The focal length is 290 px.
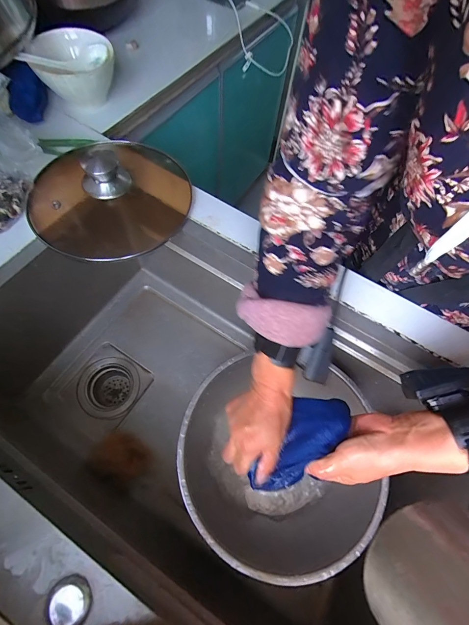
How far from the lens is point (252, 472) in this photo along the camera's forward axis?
1.130 ft

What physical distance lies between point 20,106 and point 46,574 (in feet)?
2.327

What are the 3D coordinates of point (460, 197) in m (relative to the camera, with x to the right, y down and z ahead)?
(0.133, -0.067, 0.167)

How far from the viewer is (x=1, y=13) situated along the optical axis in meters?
0.506

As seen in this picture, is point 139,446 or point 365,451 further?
point 139,446

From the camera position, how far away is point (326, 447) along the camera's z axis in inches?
12.84

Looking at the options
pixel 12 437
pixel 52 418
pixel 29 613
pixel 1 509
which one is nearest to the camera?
pixel 29 613

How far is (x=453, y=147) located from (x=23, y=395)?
63.6 cm

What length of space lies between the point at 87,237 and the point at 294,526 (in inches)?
21.55

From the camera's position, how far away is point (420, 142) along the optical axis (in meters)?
0.162

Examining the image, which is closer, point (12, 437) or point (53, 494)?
point (53, 494)

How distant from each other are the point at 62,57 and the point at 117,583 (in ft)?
2.618

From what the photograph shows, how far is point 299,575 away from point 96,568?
0.779 ft

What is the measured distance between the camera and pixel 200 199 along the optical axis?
1.532 ft

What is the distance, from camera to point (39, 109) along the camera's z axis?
545 millimetres

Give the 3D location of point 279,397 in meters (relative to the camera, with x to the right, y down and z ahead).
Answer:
(0.056, 0.104, 0.350)

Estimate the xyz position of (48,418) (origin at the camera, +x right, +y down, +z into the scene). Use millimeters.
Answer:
(-319, 182, 490)

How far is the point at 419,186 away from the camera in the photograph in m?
0.183

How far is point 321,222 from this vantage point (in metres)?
0.257

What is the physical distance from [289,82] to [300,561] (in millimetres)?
1550

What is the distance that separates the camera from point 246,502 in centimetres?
47.6

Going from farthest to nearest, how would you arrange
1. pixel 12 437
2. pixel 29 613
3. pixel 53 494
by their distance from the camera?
pixel 12 437 > pixel 53 494 > pixel 29 613

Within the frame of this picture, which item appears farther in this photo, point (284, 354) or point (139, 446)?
point (139, 446)
